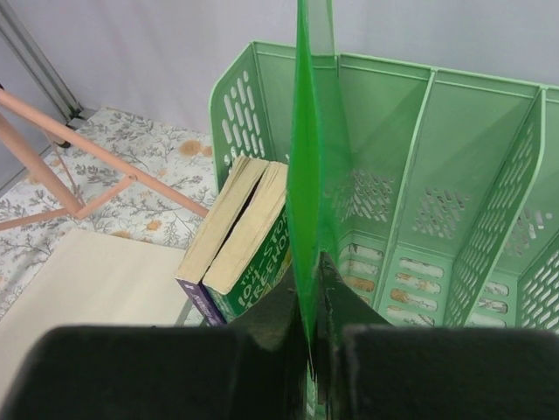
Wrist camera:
Input: Compare the depth of the spot at column 86, row 173 and the spot at column 165, row 45; which is closer to the camera?
[A] the spot at column 86, row 173 [B] the spot at column 165, row 45
Output: B
Input: What's the camera's distance to the spot at column 208, row 164?
[A] 1.241 m [B] 0.642 m
Output: B
Input: Depth ordering question: the spot at column 434, row 38 in front of the spot at column 238, row 45 relative to the camera?
[A] No [B] Yes
Output: B
